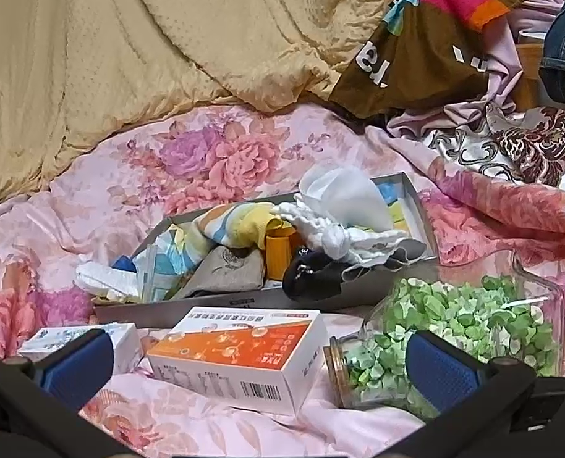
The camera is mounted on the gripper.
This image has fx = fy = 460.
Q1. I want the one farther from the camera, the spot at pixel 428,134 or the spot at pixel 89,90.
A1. The spot at pixel 89,90

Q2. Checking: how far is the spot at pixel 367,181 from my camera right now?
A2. 415 mm

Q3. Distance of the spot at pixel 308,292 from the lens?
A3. 391 mm

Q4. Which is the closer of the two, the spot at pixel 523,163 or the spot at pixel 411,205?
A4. The spot at pixel 523,163

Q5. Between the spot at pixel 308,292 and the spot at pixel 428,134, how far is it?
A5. 467 mm

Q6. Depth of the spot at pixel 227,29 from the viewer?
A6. 1045 mm

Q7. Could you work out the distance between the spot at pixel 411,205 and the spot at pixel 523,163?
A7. 152 mm

